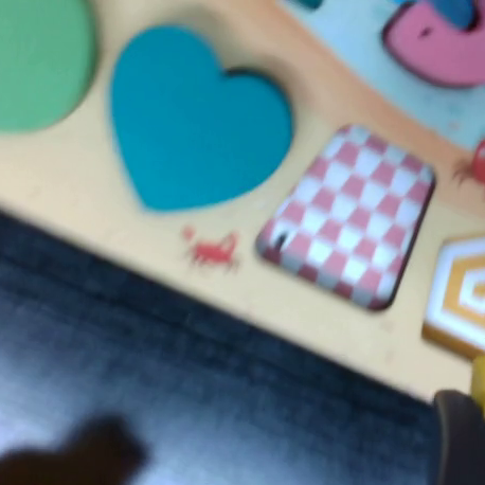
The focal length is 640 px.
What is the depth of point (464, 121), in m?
0.126
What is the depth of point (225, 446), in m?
0.145
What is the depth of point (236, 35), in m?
0.118
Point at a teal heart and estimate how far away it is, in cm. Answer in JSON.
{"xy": [194, 118], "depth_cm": 11.5}
